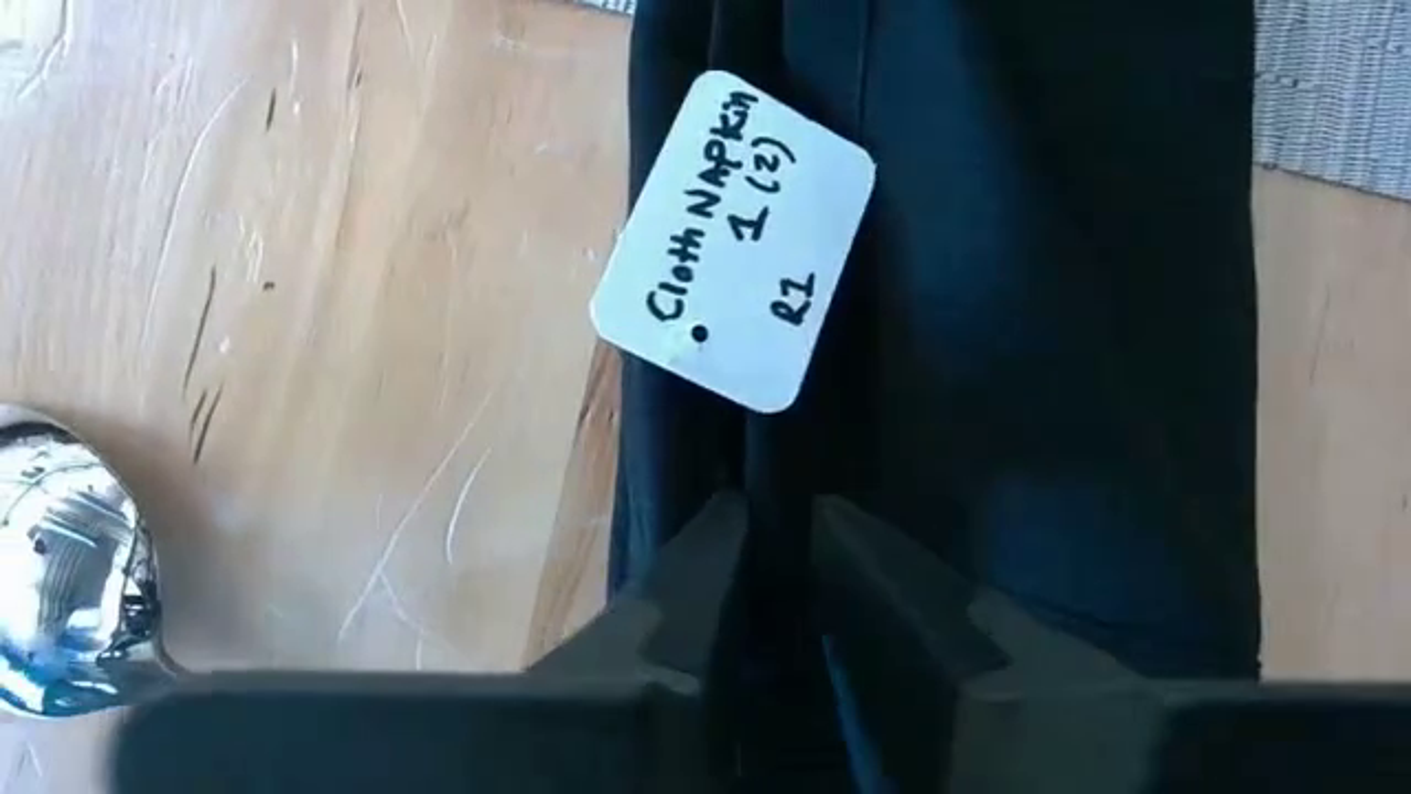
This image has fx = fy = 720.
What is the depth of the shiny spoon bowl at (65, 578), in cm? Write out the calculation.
Real size ≈ 4.8 cm
Edge pixels: (88, 446), (88, 713)
Size in pixels = 713 − 446 = 267 px
Distance = focal length × real size ÷ size in pixels = 720 × 4.8 ÷ 267 = 12.9 cm
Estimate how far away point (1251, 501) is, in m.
0.139
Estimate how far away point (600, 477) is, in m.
0.140
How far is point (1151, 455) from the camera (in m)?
0.132
